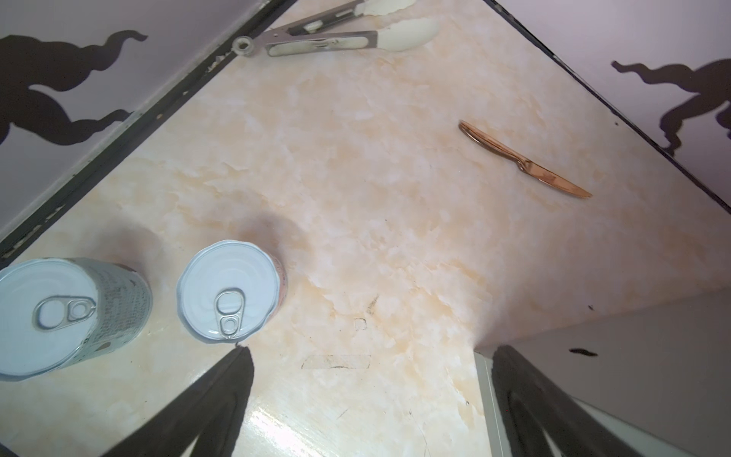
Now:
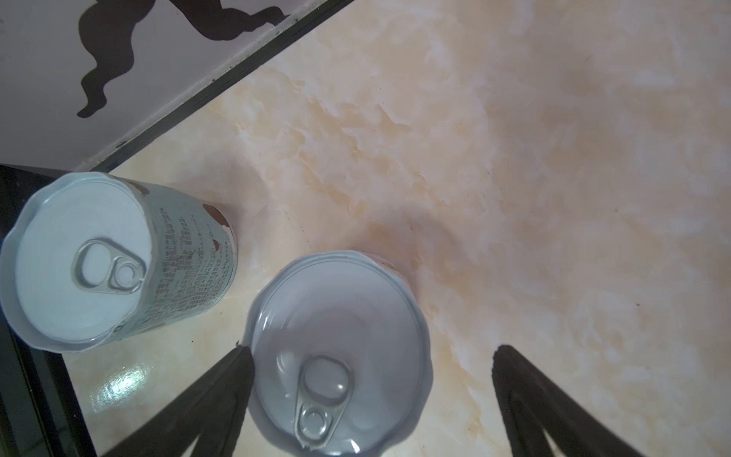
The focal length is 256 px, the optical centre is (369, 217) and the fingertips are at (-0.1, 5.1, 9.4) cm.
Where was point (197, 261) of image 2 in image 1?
[124, 293]
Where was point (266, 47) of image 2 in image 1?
[121, 141]
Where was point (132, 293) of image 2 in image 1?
[89, 318]
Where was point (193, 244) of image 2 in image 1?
[118, 283]
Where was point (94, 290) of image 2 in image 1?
[56, 328]
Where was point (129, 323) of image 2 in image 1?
[92, 336]
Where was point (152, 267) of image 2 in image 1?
[100, 296]
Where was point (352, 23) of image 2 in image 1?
[189, 116]
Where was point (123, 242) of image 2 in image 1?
[69, 293]
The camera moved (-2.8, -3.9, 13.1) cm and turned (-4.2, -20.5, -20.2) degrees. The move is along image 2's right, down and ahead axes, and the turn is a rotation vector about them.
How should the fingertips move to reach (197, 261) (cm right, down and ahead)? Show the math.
Match in image 1: (124, 293)
Lens distortion: small
Corrected for the turn = (124, 293) rotated by (4.2, 20.5, 20.2) degrees = (254, 204)
Shift in x = 254 - 197 = 57 px
Pixels from centre = 254 - 369 = -115 px
Depth = (focal length * move right - pixels from centre * move ahead) / shift = (256 * (-2.8) - (-115) * 13.1) / 57 = (-716.8 - (-1506.5)) / 57 = 789.7 / 57 = 13.9 cm
Right of the camera = (x - centre x) * depth / focal length = (197 - 369) * 13.9 / 256 = -9.3 cm
Down from the camera = (y - centre y) * depth / focal length = (261 - 217) * 13.9 / 256 = 2.4 cm
Offset = (right, down, depth) - fingertips = (-9.3, 2.4, 13.9) - (-0.1, 5.1, 9.4) = (-9.2, -2.7, 4.5) cm
Between the fingers? no
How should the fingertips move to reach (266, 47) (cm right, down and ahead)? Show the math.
Match in image 1: (121, 141)
Lens distortion: small, but non-square pixels can throw off triangulation
Depth ~ 23.9 cm
Right of the camera ~ -9.7 cm
Down from the camera ~ -14.8 cm
Offset = (right, down, depth) - fingertips = (-9.7, -14.8, 23.9) - (-0.1, 5.1, 9.4) = (-9.6, -19.9, 14.5) cm
Between the fingers? no
